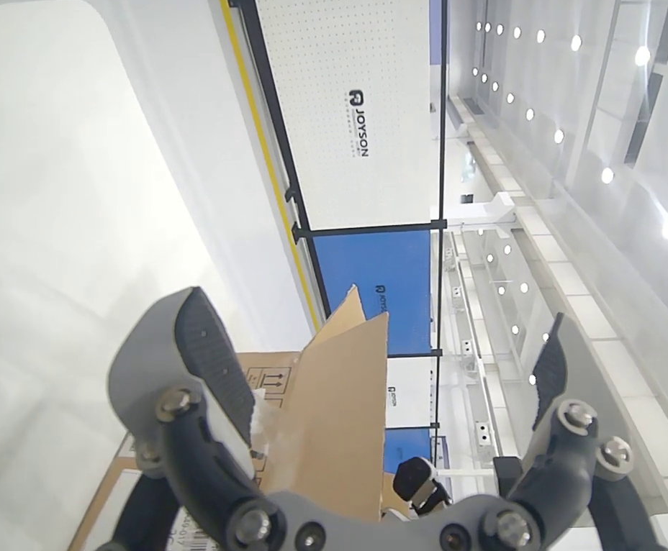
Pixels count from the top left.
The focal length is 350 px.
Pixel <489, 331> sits 27.6 feet from the camera.
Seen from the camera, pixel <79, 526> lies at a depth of 1.0 feet.
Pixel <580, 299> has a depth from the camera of 20.5 feet.
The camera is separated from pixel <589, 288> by 21.0 feet.
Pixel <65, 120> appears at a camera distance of 1.1 feet.
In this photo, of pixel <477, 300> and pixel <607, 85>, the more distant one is pixel <477, 300>.
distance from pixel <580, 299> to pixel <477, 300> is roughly 8.7 feet
